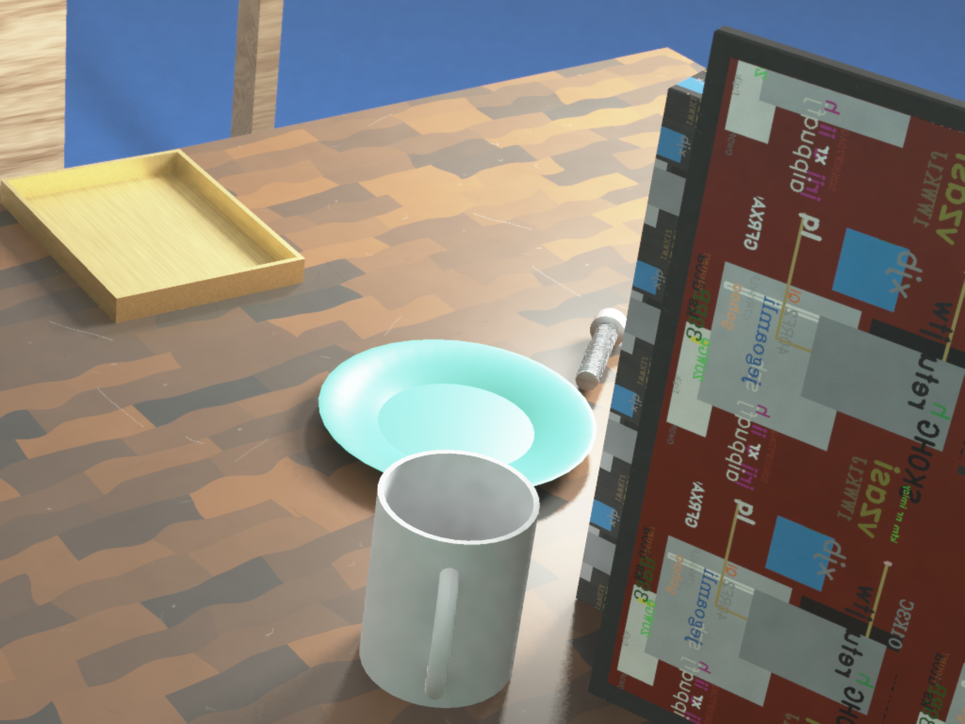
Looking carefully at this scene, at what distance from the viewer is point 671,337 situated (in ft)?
2.773

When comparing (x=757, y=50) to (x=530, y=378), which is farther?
(x=530, y=378)

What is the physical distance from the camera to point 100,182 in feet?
4.942

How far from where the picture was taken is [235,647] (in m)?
1.072

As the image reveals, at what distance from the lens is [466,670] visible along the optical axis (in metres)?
1.040

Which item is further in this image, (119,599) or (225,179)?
(225,179)

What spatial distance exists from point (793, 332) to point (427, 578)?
0.277 meters

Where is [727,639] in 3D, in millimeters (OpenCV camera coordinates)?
(109, 124, 893)

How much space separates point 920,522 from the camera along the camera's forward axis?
0.818 meters

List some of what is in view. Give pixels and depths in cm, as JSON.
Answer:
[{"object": "tray", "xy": [150, 234], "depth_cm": 145.0}, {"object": "mug", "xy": [446, 586], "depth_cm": 98.8}]

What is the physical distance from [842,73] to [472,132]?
0.934 m

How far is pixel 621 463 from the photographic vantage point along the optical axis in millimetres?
1087

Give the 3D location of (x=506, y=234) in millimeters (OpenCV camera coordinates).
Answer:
(18, -97, 1525)

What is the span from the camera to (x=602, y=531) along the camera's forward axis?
111.3cm

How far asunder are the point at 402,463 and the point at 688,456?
22.8 cm

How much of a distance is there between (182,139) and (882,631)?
2.858 metres

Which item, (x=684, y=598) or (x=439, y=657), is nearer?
(x=684, y=598)

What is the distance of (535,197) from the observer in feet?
5.202
